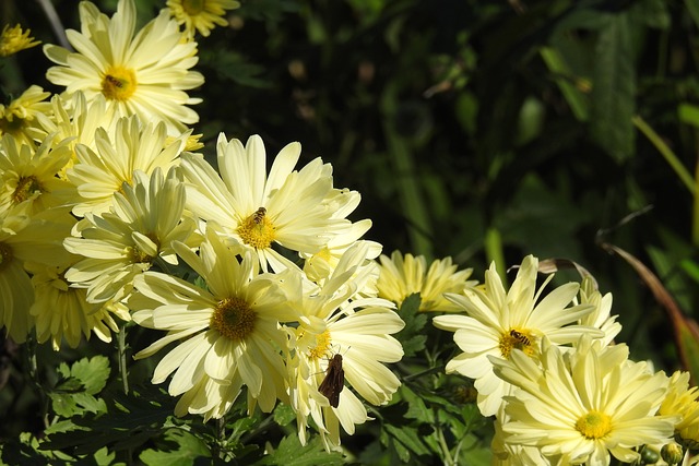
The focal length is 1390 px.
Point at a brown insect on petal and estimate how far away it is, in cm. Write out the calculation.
Position in the image: (333, 381)
Endpoints: (330, 405), (338, 354)
Apparent size = √((338 - 330)² + (405 - 354)²) = 52 px
Real size ≈ 1.7 cm
Depth = focal length · real size / apparent size = 1390 · 1.7 / 52 = 45.4 cm
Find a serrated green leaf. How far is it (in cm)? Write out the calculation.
Position in the image: (614, 88)
Endpoints: (614, 158), (615, 14)
Apparent size = √((615 - 614)² + (158 - 14)²) = 144 px
Real size ≈ 8.2 cm
Depth = focal length · real size / apparent size = 1390 · 8.2 / 144 = 79.2 cm
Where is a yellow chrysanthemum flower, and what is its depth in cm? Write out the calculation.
Position in the image: (345, 341)
Endpoints: (330, 447), (352, 247)
Apparent size = √((352 - 330)² + (447 - 247)²) = 201 px
Real size ≈ 6.8 cm
Depth = focal length · real size / apparent size = 1390 · 6.8 / 201 = 47.0 cm
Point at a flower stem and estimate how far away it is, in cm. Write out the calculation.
Position in the image: (123, 357)
Endpoints: (121, 325), (125, 393)
Apparent size = √((125 - 121)² + (393 - 325)²) = 68 px
Real size ≈ 2.4 cm
Depth = focal length · real size / apparent size = 1390 · 2.4 / 68 = 49.1 cm
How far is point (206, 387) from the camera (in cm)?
44.6
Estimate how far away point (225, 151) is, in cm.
47.1
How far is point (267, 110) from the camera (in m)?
0.78
